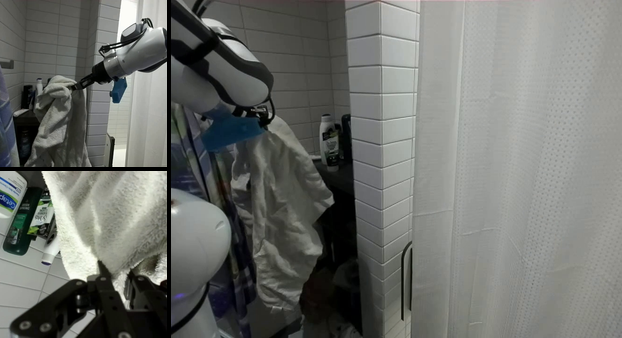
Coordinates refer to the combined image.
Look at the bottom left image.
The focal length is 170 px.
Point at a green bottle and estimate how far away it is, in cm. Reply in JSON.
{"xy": [22, 222], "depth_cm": 51.8}
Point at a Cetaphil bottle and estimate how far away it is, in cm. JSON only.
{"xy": [3, 196], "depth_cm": 47.2}
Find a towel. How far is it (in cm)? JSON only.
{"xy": [130, 212], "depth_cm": 14.6}
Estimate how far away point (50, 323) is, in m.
0.086
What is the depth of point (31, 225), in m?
0.448
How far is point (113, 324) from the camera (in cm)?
7.5
